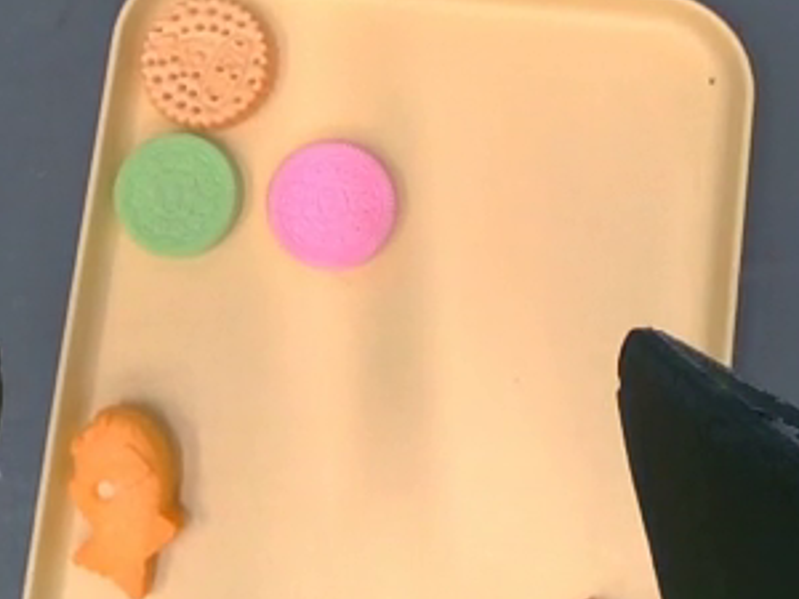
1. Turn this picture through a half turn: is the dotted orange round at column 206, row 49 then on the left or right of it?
right
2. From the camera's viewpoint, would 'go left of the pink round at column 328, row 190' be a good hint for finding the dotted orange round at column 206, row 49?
yes
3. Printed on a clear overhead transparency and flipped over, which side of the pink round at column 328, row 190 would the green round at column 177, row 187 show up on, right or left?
right
